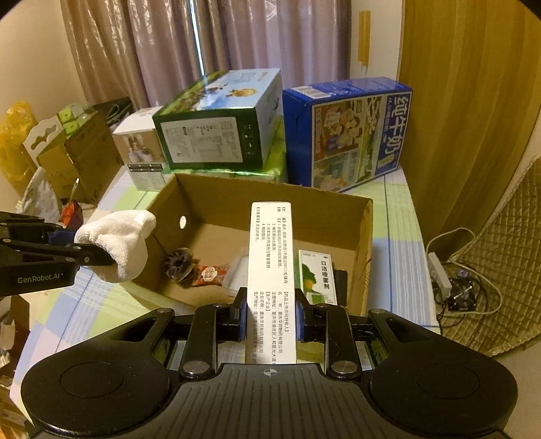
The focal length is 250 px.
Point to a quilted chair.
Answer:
[500, 270]

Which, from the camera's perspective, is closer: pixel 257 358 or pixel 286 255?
pixel 257 358

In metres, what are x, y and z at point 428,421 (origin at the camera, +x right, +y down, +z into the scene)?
(0.033, 0.039, 0.033)

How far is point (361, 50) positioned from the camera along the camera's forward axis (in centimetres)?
69.5

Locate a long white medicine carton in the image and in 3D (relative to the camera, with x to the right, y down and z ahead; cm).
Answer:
(272, 270), at (0.2, 1.9, 12.9)

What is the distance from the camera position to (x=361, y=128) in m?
0.431

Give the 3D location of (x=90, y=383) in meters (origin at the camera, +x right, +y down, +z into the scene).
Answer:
(-0.043, 0.036, 0.041)

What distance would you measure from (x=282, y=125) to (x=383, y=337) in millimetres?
568

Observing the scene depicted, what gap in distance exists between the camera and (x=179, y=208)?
44.8cm

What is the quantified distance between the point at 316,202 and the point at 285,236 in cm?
24.7

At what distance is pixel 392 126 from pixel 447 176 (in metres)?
0.306

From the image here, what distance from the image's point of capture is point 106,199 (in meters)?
0.595

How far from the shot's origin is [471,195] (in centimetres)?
63.3

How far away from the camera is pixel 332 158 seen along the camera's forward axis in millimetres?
455

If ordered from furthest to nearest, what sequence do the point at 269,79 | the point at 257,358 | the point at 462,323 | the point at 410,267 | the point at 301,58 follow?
1. the point at 301,58
2. the point at 462,323
3. the point at 269,79
4. the point at 410,267
5. the point at 257,358

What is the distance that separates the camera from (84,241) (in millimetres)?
176

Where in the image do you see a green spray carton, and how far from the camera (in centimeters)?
[318, 280], 36.8 centimeters

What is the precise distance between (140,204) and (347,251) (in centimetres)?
48.9

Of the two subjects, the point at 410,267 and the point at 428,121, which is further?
the point at 428,121

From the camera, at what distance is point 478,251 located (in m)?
0.638

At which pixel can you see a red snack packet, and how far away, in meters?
(210,274), 0.413 meters
